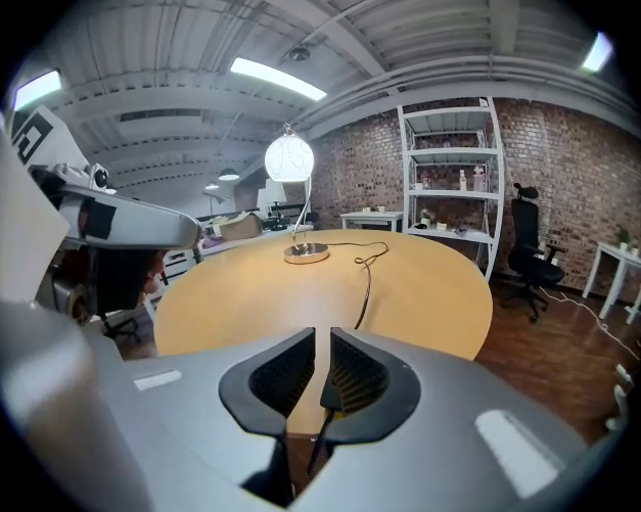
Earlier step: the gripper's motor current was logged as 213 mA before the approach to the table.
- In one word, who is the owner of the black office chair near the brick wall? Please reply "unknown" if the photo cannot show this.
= Unknown
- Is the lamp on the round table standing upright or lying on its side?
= The lamp is standing upright.
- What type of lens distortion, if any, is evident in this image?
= Strong wide-angle fisheye distortion
- For this image, determine the depth of the point at (x=327, y=392). I need it in mm. A rough figure will do. Number only.
= 122
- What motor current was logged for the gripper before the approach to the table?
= The logged motor current was 213 mA.
